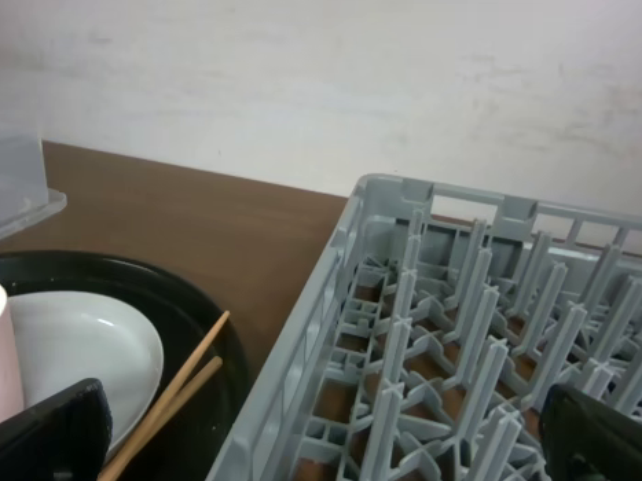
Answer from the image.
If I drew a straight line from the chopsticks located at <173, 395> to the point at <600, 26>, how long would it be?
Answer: It comes to 0.550 metres.
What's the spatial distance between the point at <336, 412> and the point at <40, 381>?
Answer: About 0.203 metres, straight-line.
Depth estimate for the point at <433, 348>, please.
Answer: I'd estimate 0.349 metres.
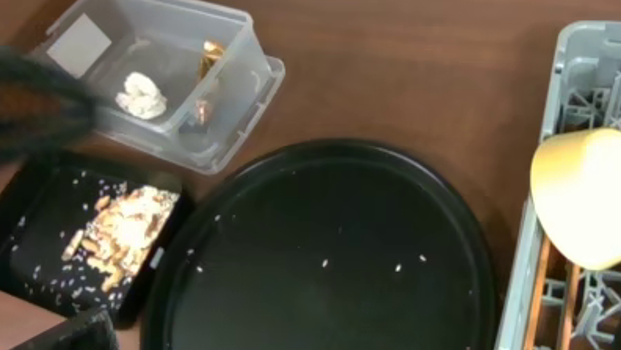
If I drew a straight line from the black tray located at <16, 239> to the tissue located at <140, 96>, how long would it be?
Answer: It comes to 0.245 metres.
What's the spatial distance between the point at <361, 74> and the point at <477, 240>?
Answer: About 0.281 metres, straight-line.
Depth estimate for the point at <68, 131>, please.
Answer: I'd estimate 0.235 metres.
